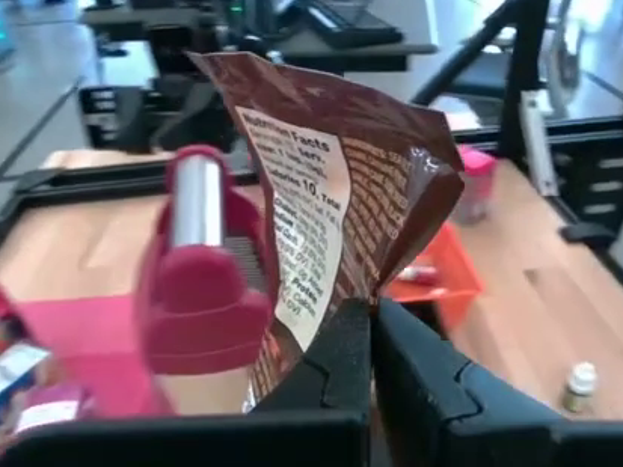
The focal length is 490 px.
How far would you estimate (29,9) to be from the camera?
494.4cm

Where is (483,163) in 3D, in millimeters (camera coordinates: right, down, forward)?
(202, -82, 568)

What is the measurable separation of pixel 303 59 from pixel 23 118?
2715 millimetres

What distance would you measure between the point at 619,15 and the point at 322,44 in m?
3.928

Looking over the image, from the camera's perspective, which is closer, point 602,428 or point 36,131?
point 602,428

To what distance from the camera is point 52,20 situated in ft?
16.274

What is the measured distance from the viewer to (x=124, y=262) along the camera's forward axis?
592 mm

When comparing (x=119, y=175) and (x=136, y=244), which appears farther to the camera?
(x=119, y=175)

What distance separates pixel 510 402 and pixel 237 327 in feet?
0.592

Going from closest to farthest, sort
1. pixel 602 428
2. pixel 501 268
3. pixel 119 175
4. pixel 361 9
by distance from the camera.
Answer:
pixel 602 428, pixel 501 268, pixel 119 175, pixel 361 9

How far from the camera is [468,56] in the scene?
66.6 cm

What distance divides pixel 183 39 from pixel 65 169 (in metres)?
0.433

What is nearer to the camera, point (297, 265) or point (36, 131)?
point (297, 265)

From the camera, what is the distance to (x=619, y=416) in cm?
38.9

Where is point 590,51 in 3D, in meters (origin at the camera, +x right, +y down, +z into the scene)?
(1.980, -1.289, 3.381)

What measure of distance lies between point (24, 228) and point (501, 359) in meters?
0.611

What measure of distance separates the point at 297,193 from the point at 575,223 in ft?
1.895

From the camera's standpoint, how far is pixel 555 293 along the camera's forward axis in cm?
50.5

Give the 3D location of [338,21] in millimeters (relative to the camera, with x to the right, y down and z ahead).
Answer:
(58, -451, 1033)

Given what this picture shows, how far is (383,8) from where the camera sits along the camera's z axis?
1.204 metres

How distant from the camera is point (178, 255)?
8.18 inches

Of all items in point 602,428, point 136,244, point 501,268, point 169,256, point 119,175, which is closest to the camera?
point 602,428

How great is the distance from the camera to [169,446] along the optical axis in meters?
0.036
